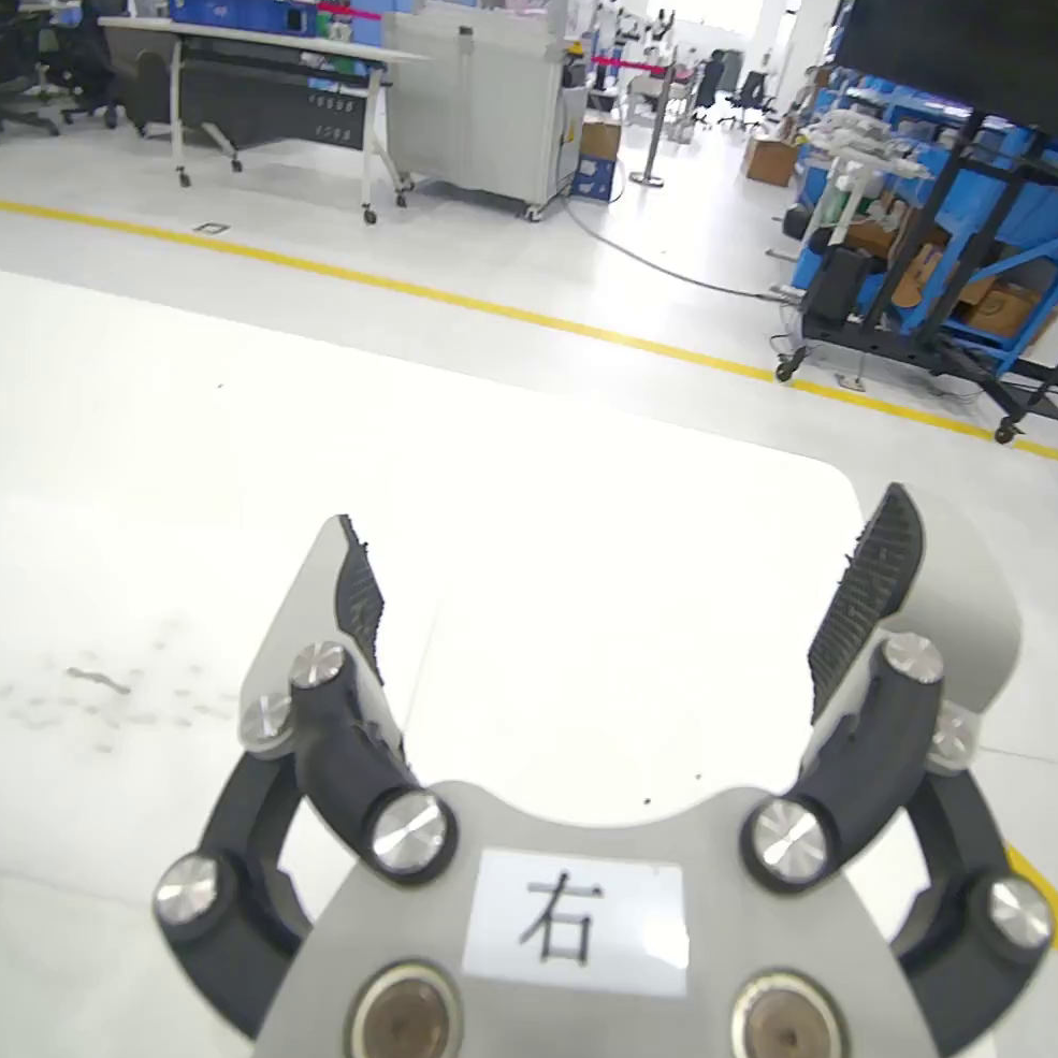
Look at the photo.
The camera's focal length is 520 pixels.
1. What is the length of the white sticker seen at (552, 919) at its widest or tallest, whichever is longer, in centimeters? Round it. Leave out the unit.
2
2. how far away is the white sticker seen at (552, 919) from the camera in this shot
Measure in centimeters. Round it. Leave out the unit.
5
